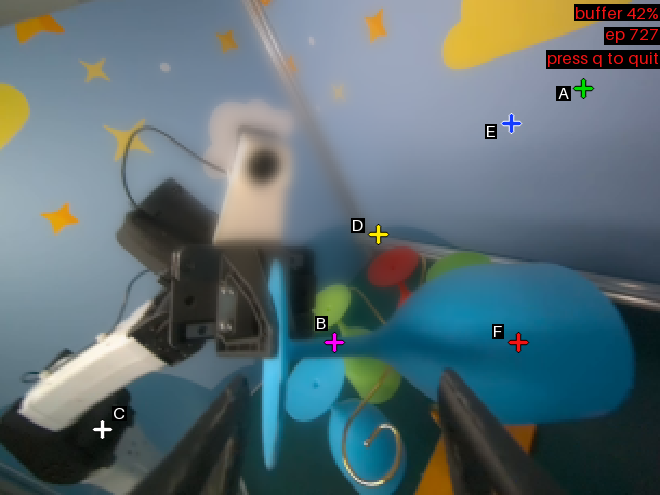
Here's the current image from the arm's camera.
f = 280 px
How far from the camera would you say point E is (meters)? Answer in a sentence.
Looking through the camera, point E is about 0.470 m away.

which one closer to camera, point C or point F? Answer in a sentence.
Between point C and point F, the one closer to the camera is point F.

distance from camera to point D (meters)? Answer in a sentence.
The camera's distance to point D comes out to 1.023 m.

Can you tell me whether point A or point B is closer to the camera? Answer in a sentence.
Between point A and point B, the lens is nearest to point B.

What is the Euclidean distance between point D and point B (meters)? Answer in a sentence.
A straight line from point D to point B would be 0.909 m long.

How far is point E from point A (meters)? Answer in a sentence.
Between point E and point A, the distance is 0.105 m.

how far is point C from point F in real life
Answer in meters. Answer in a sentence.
distance from point F to point C is roughly 0.501 m

